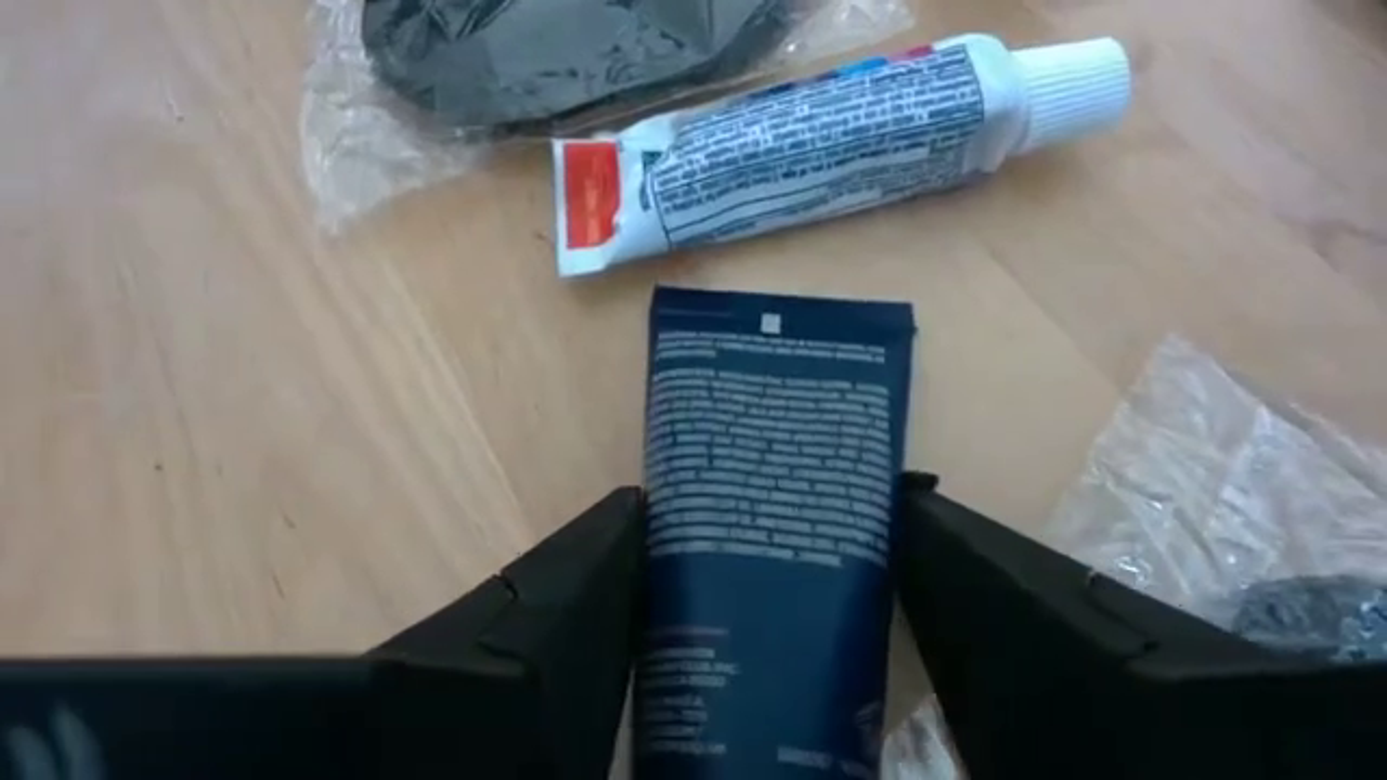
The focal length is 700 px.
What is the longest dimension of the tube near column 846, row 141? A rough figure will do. Approx. 9 centimetres
